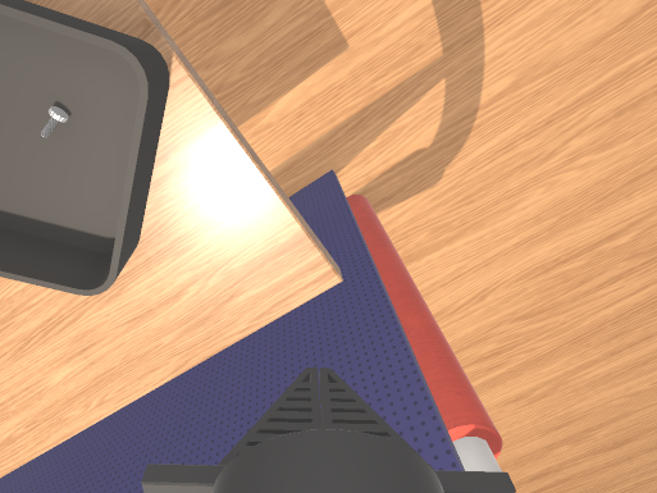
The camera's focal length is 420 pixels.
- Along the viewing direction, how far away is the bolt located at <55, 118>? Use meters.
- It's 0.307 m away.
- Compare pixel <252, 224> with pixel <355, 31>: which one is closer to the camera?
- It looks like pixel <252, 224> is nearer.
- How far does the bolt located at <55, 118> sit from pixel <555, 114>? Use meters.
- About 1.212 m.
